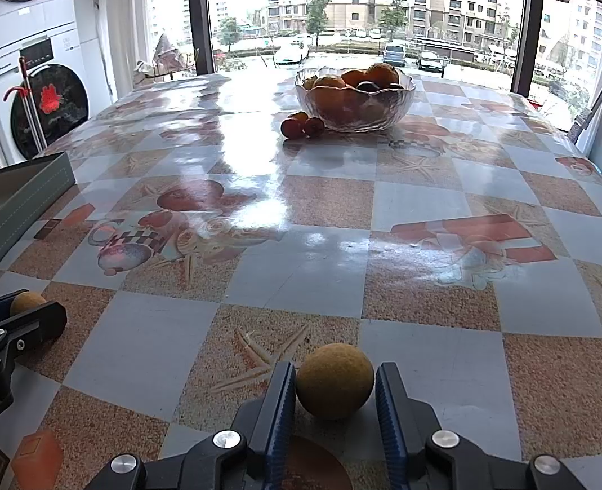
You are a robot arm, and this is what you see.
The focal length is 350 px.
(1) Seen from the camera, which is farther off, the point at <75, 391> or the point at <436, 30>?
Solution: the point at <436, 30>
(2) Seen from the camera, which is farther off, the point at <129, 27> or the point at <420, 18>?
Solution: the point at <420, 18>
(3) Seen from the camera, which is farther off, the point at <444, 265> or the point at <57, 385>?
Solution: the point at <444, 265>
(4) depth from camera for the point at <462, 360>
Answer in centimeters.
Solution: about 12.6 centimetres
(5) How far do you reckon the point at <462, 360> is from the point at <57, 385> (centimeters)?
Solution: about 18.6 centimetres
(6) What's the as-the-crow-flies distance from the point at <75, 391> to the point at <436, 30> (centimeters)?
Solution: about 326.2 centimetres
(7) distance from the point at <444, 265> to the point at <420, 18> (centimeters)?
Solution: about 314.2 centimetres
